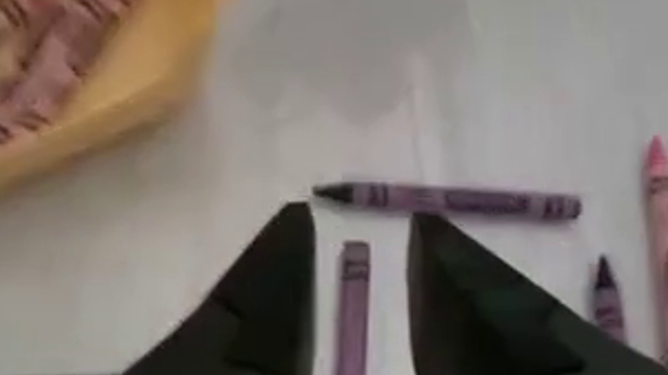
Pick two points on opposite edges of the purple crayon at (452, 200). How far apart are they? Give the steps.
True size ≈ 9.5 cm
Edge pixels: (313, 191), (579, 209)
Size in pixels = √((579 − 313)² + (209 − 191)²) = 267 px
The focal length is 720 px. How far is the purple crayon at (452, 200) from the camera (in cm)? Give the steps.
Depth = focal length × true size ÷ size in pixels = 720 × 9.5 ÷ 267 = 25.6 cm
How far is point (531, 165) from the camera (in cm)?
26.7
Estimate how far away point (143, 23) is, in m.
0.260
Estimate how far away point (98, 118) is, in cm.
21.7
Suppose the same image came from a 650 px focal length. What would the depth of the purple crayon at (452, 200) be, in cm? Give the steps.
Depth = focal length × true size ÷ size in pixels = 650 × 9.5 ÷ 267 = 23.1 cm
